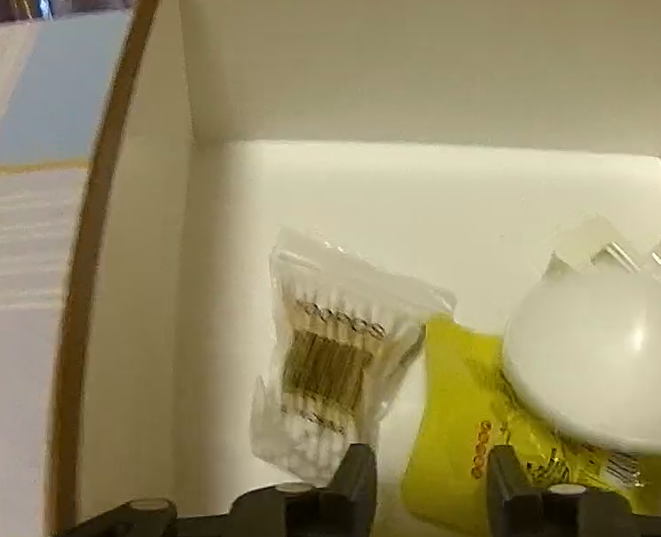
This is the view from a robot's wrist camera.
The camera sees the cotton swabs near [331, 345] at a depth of 217 millimeters.
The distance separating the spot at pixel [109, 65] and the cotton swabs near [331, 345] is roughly 204 millimeters.
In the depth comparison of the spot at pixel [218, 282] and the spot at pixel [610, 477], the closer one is the spot at pixel [610, 477].
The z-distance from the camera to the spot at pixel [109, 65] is 321 millimeters.
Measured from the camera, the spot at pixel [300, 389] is 207 millimeters away.
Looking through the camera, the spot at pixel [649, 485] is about 195 millimeters away.
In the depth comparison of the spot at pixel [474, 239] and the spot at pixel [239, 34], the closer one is the spot at pixel [239, 34].
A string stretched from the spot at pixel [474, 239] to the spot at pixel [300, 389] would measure 110 millimeters.
